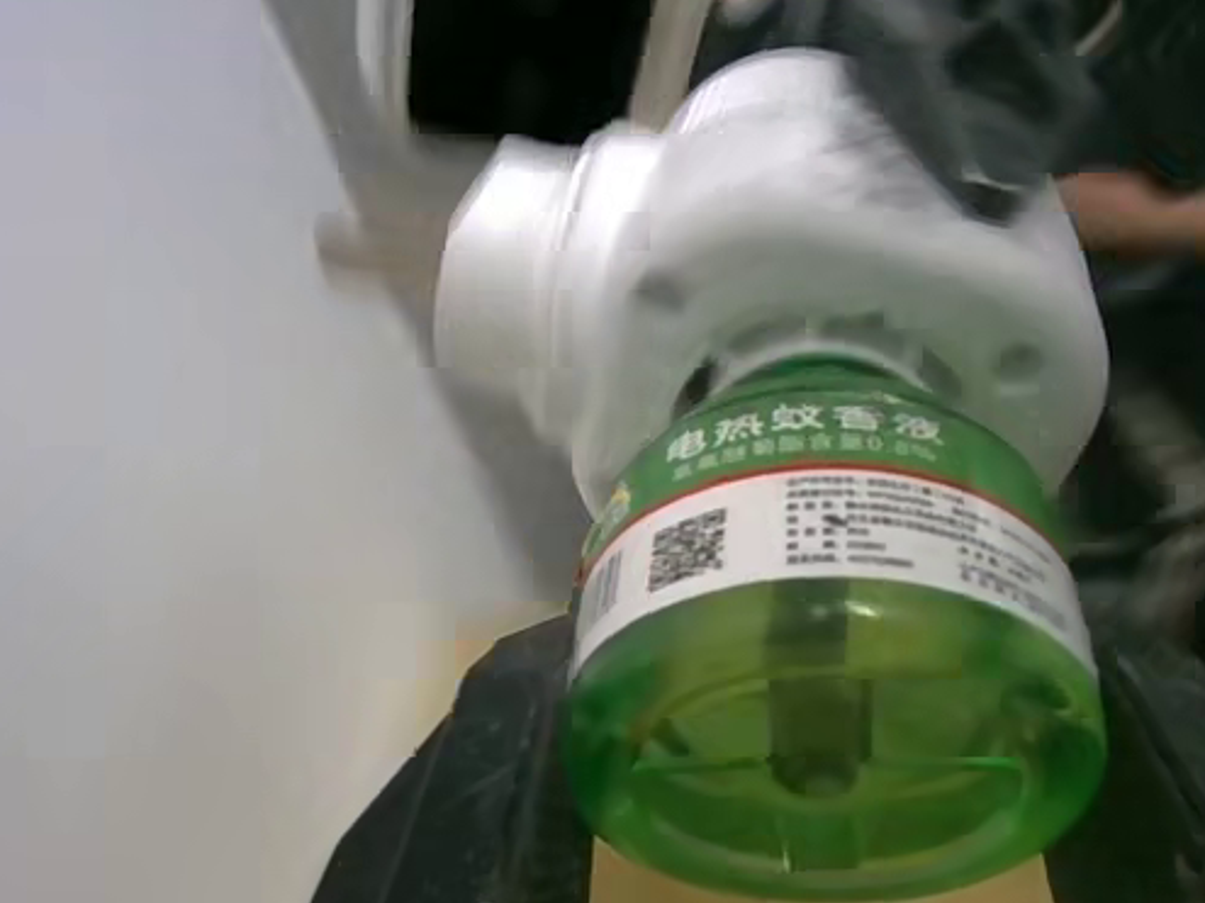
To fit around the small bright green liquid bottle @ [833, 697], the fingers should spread 3.7 centimetres.
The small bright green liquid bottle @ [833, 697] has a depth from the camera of 6.6 centimetres.
